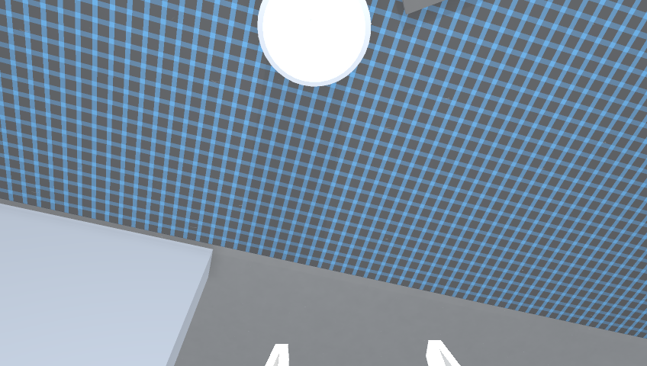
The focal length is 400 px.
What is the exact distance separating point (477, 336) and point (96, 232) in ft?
5.30

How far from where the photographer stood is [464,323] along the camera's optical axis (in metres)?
1.73

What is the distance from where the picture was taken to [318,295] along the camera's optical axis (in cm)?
165.2

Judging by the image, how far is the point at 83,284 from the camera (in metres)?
1.24

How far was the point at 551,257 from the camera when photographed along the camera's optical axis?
1.567 feet

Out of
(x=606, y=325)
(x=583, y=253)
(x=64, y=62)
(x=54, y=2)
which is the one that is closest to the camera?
(x=54, y=2)

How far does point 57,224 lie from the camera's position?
1431 millimetres

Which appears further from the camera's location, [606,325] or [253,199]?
[606,325]

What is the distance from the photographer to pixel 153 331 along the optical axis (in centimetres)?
116.2

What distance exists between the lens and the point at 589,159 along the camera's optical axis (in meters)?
0.42

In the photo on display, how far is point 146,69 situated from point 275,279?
133.3 centimetres

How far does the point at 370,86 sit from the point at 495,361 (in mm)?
1875

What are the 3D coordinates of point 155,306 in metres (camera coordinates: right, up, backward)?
(-0.522, -0.385, -1.237)

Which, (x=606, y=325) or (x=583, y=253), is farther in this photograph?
(x=606, y=325)

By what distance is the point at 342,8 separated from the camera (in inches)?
9.84

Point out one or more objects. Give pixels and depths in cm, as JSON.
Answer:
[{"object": "can", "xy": [314, 38], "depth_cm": 25.8}]

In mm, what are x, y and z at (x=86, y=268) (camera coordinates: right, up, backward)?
(-769, -279, -1294)

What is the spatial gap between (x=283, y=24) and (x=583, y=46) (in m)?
0.29
